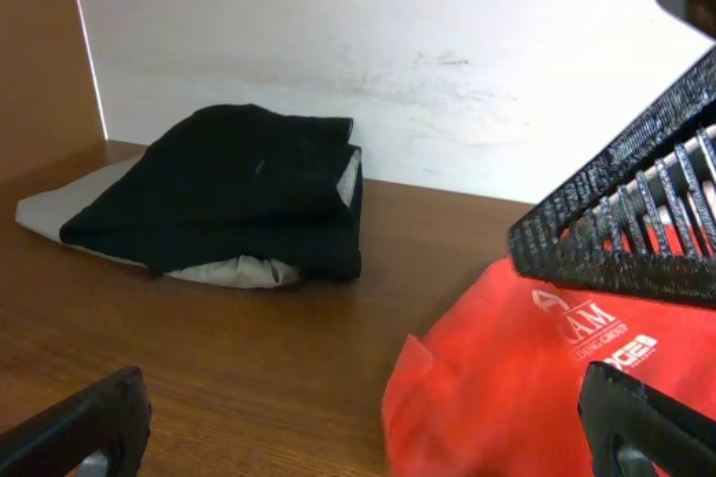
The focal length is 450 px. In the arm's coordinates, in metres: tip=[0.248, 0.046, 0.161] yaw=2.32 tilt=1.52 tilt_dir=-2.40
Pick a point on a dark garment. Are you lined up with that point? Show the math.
Dark garment: pixel (224, 195)
Spot straight below the gripper: below the image
Offset right in the image: about -0.136 m
Offset up in the image: about 0.343 m
Image right, in the arm's axes = (cos(yaw), sin(yaw)) = (cos(2.32), sin(2.32)) = (-0.681, 0.732)
Image up, in the arm's axes = (-sin(yaw), cos(yaw)) = (-0.732, -0.681)
Move = offset right * image right + offset up * image up = -0.136 * (-0.681, 0.732) + 0.343 * (-0.732, -0.681) = (-0.158, -0.333) m
Target = tip + move = (0.248, 0.046) + (-0.158, -0.333) = (0.090, -0.287) m
Distance to move = sqrt((-0.158)^2 + (-0.333)^2) = 0.369 m
Lined up (within 0.02 m)? 0.369 >= 0.02, so no
